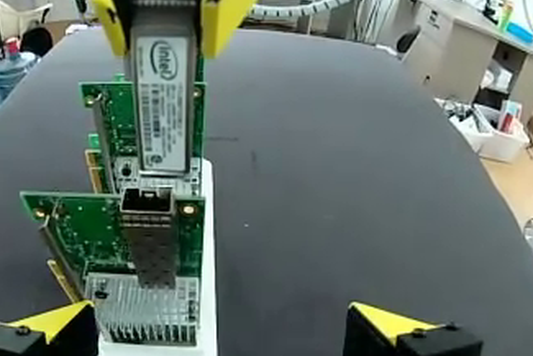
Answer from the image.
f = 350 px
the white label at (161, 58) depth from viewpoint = 8 cm
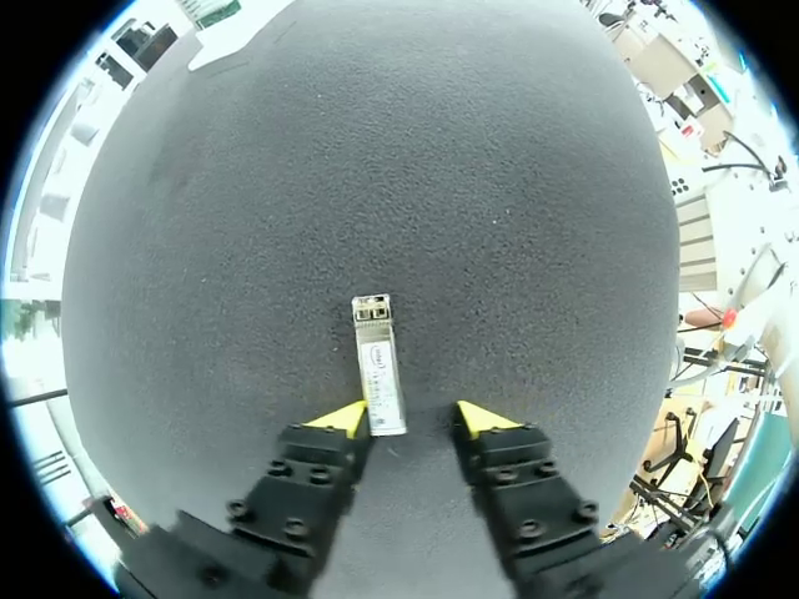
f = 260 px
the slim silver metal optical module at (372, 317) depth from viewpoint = 9 cm
